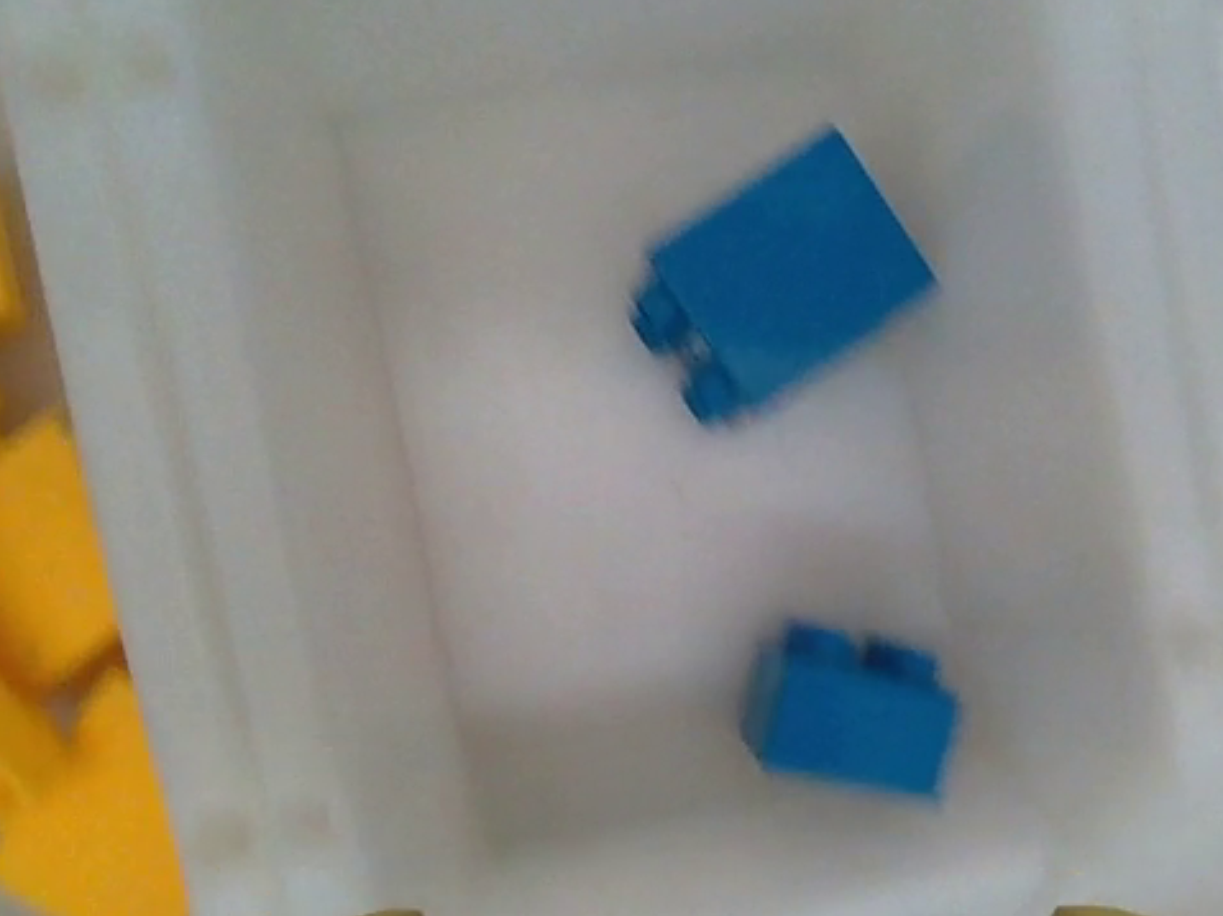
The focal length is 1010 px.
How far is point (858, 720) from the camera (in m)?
0.168
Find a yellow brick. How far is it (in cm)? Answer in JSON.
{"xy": [1, 548], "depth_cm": 15.0}
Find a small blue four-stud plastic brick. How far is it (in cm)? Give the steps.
Location: (804, 262)
Endpoints: (667, 354), (887, 204)
Apparent size = sqrt((887 - 667)**2 + (354 - 204)**2) = 266 px
True size ~ 4.4 cm
Depth = focal length * true size / apparent size = 1010 * 4.4 / 266 = 16.7 cm
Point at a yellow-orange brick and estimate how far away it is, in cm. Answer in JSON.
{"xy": [88, 855], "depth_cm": 15.6}
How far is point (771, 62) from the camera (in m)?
0.189
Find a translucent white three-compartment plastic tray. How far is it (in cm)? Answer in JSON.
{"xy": [1191, 472], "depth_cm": 12.6}
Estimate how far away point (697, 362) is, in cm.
17.2
